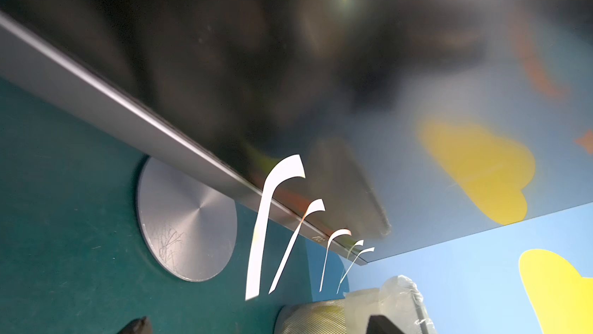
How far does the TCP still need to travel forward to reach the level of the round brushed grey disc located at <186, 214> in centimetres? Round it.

21 centimetres

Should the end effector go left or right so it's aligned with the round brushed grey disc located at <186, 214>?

Left

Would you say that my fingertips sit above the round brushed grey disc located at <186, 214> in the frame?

No

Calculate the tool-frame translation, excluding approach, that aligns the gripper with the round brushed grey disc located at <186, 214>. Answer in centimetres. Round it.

10 centimetres to the left, 10 centimetres down

